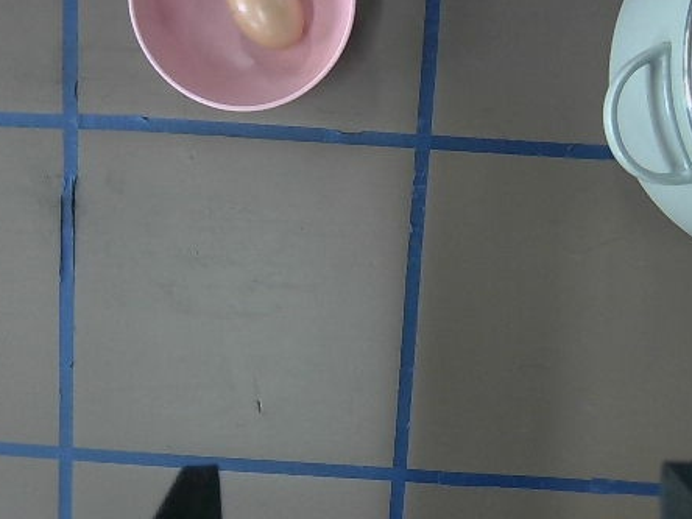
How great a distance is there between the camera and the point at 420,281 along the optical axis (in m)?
0.501

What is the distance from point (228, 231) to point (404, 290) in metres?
0.129

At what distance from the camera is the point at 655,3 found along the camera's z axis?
37.1cm

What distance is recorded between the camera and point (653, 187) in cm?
42.5

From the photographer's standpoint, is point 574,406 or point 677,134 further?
point 574,406

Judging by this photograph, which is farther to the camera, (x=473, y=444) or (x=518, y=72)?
(x=473, y=444)

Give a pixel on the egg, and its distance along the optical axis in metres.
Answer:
(264, 2), 0.456 metres

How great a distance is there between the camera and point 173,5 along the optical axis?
45.3 centimetres

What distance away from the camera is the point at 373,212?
495 millimetres

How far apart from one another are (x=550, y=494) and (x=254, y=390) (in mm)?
225

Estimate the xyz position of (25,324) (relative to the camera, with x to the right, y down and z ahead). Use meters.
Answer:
(-0.226, 0.046, 0.525)

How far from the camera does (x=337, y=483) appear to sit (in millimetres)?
530

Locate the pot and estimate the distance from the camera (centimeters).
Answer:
[672, 50], 34.5 centimeters

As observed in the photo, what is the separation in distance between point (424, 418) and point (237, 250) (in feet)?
0.584

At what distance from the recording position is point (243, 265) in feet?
1.664

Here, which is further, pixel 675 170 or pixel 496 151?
pixel 496 151

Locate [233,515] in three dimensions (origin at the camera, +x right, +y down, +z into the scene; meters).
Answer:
(-0.082, 0.185, 0.540)

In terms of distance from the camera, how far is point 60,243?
0.513m

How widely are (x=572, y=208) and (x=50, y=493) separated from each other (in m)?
0.427
